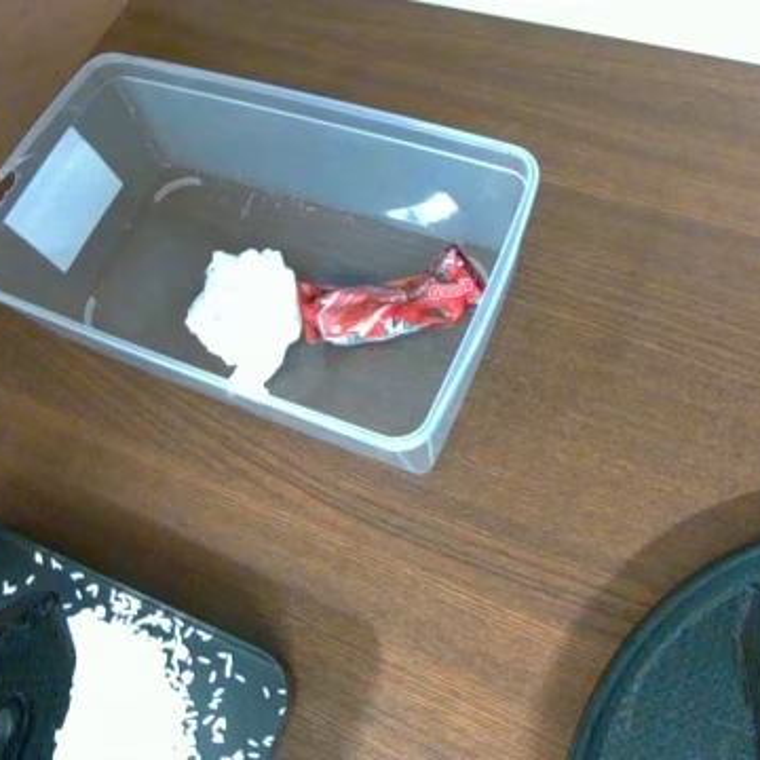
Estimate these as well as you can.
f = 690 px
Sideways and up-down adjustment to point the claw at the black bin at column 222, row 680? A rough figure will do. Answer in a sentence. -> It needs 10cm left and 25cm down.
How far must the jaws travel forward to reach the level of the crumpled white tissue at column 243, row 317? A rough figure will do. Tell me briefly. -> Roughly 35cm.
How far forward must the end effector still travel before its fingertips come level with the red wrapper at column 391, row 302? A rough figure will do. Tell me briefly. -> About 34cm along the axis.
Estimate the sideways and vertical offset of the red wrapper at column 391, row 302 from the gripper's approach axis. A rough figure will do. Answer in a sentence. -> Move 1cm left and 7cm down.
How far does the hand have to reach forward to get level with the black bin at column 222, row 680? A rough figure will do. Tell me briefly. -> About 20cm along the axis.
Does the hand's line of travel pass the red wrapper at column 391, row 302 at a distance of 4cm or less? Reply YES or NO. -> NO
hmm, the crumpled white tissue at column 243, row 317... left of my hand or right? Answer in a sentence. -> I'm going with left.
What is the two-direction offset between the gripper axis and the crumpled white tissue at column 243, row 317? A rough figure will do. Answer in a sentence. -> You'd move 11cm left and 9cm down.
